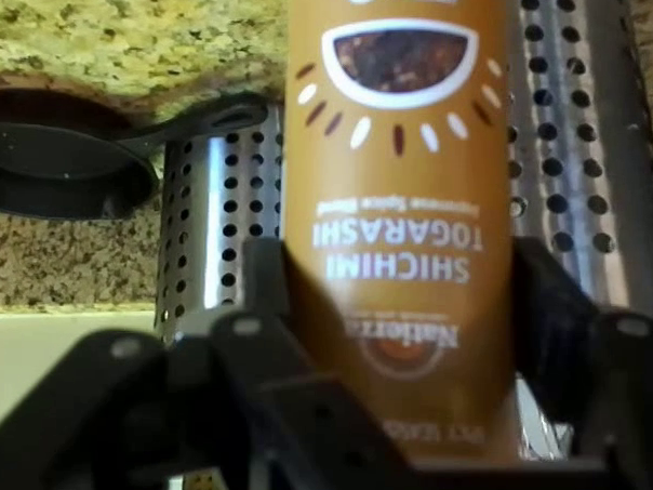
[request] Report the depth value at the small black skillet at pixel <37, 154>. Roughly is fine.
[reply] 55 cm
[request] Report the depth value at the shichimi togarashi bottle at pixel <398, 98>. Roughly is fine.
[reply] 15 cm
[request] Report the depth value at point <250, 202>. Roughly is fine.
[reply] 47 cm
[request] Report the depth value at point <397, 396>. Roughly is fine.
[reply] 14 cm
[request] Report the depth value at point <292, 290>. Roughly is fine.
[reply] 15 cm
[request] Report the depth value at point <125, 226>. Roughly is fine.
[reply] 59 cm
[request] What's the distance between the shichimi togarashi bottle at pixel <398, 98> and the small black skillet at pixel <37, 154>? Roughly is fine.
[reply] 45 cm
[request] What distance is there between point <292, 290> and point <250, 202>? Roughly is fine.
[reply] 32 cm
